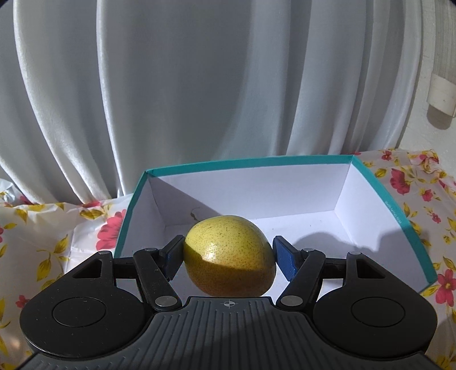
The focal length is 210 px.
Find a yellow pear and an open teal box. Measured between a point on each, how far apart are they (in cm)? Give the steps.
Yellow pear: pixel (228, 253), depth ≈ 11.3 cm
Open teal box: pixel (399, 216), depth ≈ 17.5 cm
Offset across the image ≈ 18.6 cm
Depth offset = 17.5 - 11.3 = 6.2 cm
Total distance = sqrt(offset across the image^2 + depth offset^2) = sqrt(18.6^2 + 6.2^2) = 19.6 cm
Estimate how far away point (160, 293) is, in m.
0.064
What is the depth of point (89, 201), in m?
0.350
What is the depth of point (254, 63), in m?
0.304
